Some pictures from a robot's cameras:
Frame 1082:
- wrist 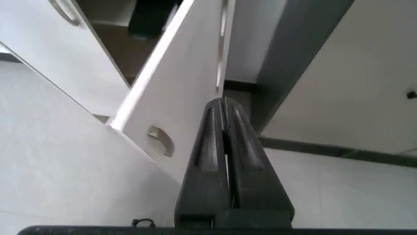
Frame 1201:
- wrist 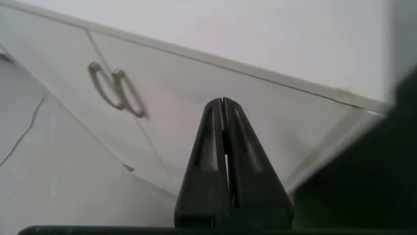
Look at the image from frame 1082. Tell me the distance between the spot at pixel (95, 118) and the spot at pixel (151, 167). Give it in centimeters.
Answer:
38.2 centimeters
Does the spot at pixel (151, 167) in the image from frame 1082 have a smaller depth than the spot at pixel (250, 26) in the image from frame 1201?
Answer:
no
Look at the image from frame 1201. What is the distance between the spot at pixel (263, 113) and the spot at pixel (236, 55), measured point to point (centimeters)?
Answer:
8.3 centimeters
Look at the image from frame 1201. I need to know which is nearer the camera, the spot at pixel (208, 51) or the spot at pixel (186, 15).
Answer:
the spot at pixel (208, 51)
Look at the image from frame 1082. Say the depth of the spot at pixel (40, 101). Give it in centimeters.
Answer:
110.2 centimeters
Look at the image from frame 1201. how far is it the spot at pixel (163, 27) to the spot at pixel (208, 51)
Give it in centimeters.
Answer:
7.5 centimeters
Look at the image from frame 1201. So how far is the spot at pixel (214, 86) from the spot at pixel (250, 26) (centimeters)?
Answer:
8.1 centimeters
